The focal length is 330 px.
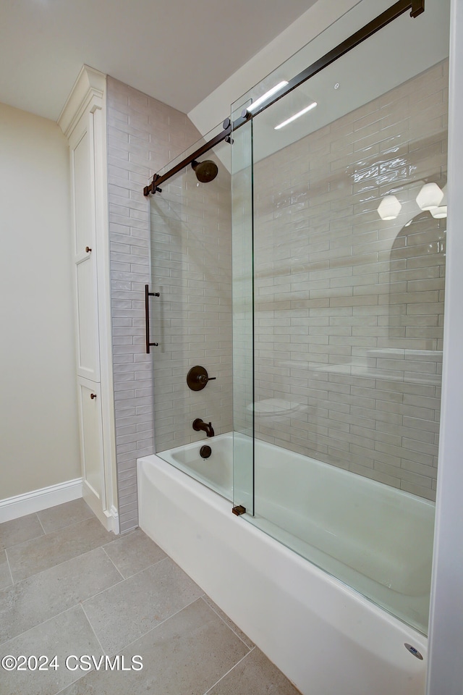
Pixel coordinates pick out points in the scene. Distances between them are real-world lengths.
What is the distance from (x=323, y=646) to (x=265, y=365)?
1.55 meters

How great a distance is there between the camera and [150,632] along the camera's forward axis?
4.62ft

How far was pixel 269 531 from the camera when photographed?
1.33 m

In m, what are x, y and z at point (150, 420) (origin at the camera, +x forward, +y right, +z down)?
(2.18, -0.53, 0.48)

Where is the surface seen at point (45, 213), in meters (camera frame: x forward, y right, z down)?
(2.28, -1.28, -0.92)

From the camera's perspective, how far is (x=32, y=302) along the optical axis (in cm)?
227

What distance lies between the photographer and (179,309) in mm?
2242

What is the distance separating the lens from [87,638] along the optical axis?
1.38 metres

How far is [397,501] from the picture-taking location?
1.60m

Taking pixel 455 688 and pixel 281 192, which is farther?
pixel 281 192

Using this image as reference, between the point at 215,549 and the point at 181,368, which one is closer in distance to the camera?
the point at 215,549

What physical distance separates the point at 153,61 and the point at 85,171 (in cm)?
73

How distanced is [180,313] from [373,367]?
125 cm

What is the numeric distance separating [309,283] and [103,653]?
2059mm

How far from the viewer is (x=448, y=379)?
1.90 ft

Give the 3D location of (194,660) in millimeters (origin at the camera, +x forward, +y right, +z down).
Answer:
(1284, -141, 1210)

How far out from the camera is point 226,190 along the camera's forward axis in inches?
79.4

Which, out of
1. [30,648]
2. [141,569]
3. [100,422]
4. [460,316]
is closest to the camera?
[460,316]

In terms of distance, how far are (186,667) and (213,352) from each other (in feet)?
5.26

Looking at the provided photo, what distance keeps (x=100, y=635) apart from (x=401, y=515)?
4.65 ft

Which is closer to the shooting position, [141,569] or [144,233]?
[141,569]

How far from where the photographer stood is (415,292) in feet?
5.34

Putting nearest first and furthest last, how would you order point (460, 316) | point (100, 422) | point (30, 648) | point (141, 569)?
point (460, 316) → point (30, 648) → point (141, 569) → point (100, 422)
